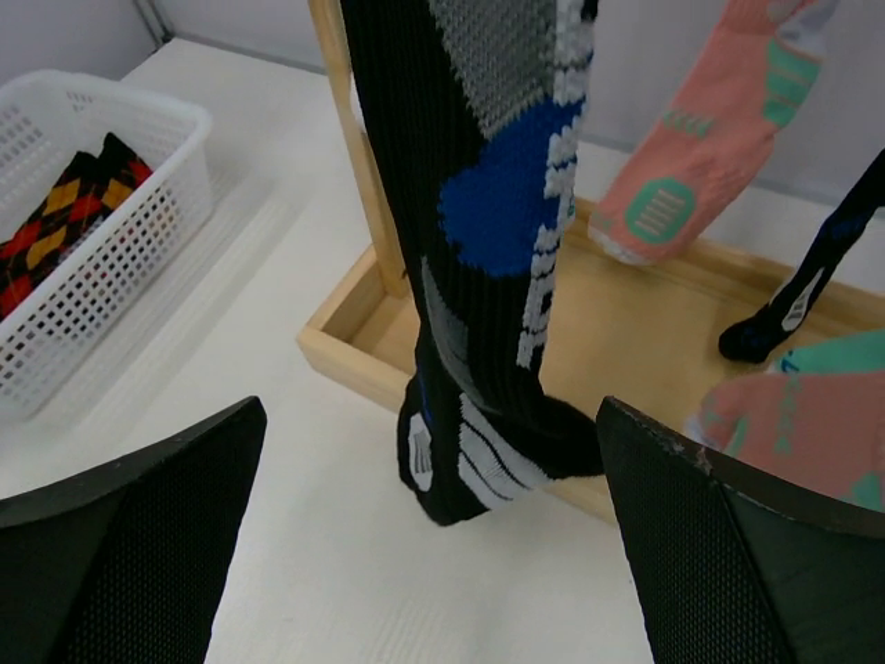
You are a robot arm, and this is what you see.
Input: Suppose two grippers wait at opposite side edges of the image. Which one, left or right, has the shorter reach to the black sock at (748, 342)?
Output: right
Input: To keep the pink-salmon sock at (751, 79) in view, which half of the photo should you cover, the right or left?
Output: left
